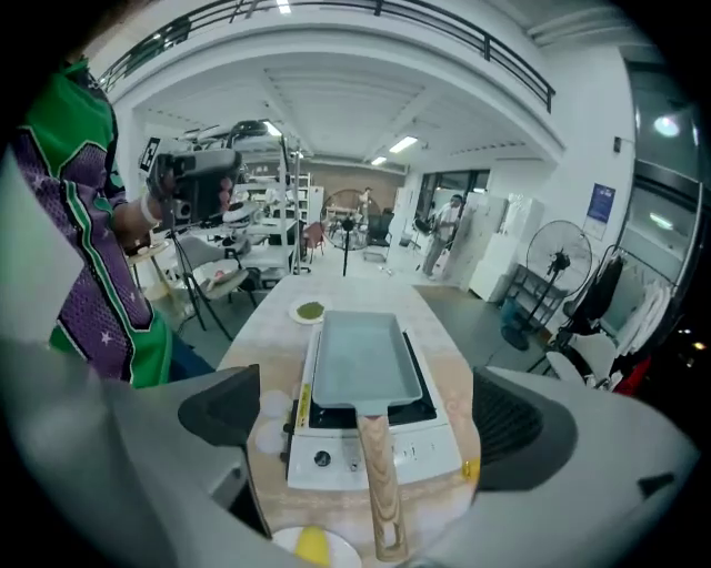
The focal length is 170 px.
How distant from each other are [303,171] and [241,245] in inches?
219.83

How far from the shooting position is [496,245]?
2.181m

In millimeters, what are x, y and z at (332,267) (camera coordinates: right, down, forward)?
(-541, -402, 3330)

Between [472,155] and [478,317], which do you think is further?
[472,155]

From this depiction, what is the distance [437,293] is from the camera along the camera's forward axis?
2711mm

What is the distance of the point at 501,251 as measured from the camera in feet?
6.833

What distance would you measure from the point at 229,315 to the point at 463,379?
85.60 inches

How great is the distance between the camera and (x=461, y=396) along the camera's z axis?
0.349m

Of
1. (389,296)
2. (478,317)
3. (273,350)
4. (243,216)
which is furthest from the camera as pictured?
(478,317)

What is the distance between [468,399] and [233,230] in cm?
203.9

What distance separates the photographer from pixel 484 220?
7.944 feet

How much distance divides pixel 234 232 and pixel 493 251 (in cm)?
345.6

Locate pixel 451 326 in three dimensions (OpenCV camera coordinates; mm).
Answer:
(1099, 465, 1845)

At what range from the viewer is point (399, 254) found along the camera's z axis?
4.691 meters

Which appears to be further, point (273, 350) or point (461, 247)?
point (461, 247)

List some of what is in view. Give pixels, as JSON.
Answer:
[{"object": "frying pan", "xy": [367, 357]}]

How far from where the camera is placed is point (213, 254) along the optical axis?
1197 mm

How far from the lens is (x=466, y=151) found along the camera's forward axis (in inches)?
116.37
